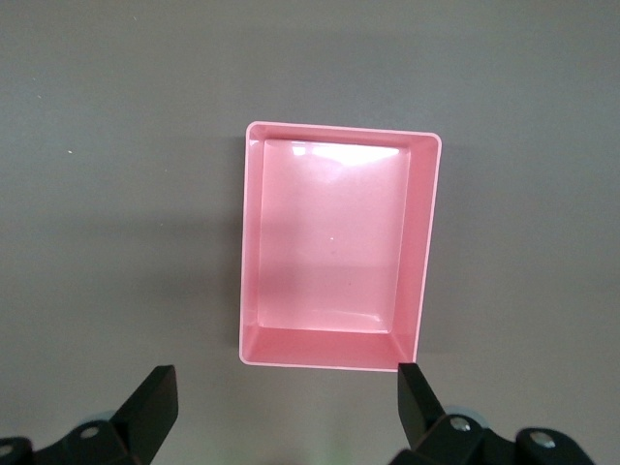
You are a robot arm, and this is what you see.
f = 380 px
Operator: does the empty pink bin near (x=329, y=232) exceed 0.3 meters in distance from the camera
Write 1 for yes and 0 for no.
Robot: 1
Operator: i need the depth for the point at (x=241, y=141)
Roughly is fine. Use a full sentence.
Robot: The point at (x=241, y=141) lies at roughly 0.55 meters from the camera.
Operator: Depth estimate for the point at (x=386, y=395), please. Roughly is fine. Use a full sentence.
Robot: Measured from the camera, the point at (x=386, y=395) is 0.62 meters away.
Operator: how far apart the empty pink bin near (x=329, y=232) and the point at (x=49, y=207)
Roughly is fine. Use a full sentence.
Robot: The empty pink bin near (x=329, y=232) and the point at (x=49, y=207) sit about 0.43 meters from each other.
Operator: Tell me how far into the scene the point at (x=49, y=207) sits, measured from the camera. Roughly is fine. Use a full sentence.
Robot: The camera sees the point at (x=49, y=207) at a depth of 0.57 meters.
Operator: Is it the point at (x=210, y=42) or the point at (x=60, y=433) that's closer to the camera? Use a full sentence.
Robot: In the depth comparison of the point at (x=210, y=42) and the point at (x=60, y=433), the closer one is the point at (x=210, y=42).
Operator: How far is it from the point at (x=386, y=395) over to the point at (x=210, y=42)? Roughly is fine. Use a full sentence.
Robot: The distance from the point at (x=386, y=395) to the point at (x=210, y=42) is 0.61 meters.
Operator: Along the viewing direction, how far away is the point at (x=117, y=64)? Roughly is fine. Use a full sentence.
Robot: Measured from the camera, the point at (x=117, y=64) is 0.53 meters away.
